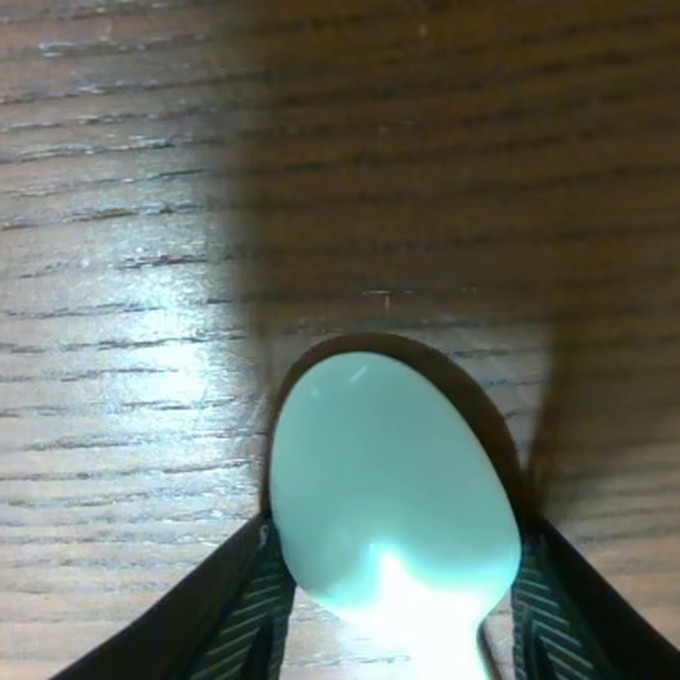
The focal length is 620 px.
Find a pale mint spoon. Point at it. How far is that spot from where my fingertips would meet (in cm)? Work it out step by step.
Where the fingertips would meet: at (393, 562), depth ≈ 9.5 cm
Pale mint spoon: at (390, 503), depth ≈ 8.3 cm
Ahead = object depth - fingertip depth = 8.3 - 9.5 = -1.2 cm
Right of the fingertips ≈ 0.0 cm
Down from the fingertips ≈ -1.2 cm
Straight-line distance = sqrt(ahead^2 + right^2 + down^2) = sqrt((-1.2)^2 + 0.0^2 + (-1.2)^2) = 1.7 cm
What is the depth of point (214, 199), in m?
0.069
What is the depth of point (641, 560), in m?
0.098
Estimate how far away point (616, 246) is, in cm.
7.1
